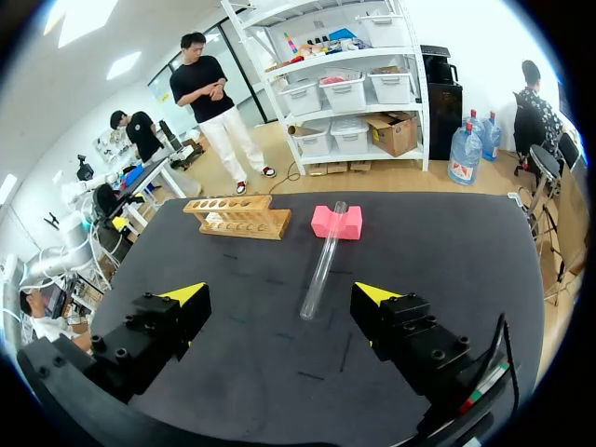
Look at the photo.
how far is it the point at (x=247, y=117) to the point at (x=333, y=93)
In centimetres, please. Tell me briefly. 304 centimetres or so.
how far is it the point at (x=146, y=219) to the point at (x=316, y=132)
In centimetres, please. Tell me briefly. 301 centimetres or so.
how far is it the point at (x=311, y=304) to the point at (x=280, y=348)
In centimetres, please. Tell me briefly. 8 centimetres or so.
Figure out whether the point at (x=280, y=348) or the point at (x=247, y=117) is nearer the camera. Tell me briefly. Looks like the point at (x=280, y=348).
Is it the case that the point at (x=139, y=286) is closer to the camera than the point at (x=311, y=304)? Reply YES or NO. NO.
The point at (x=316, y=132) closer than 76 centimetres to the lens? Reply YES or NO. NO.
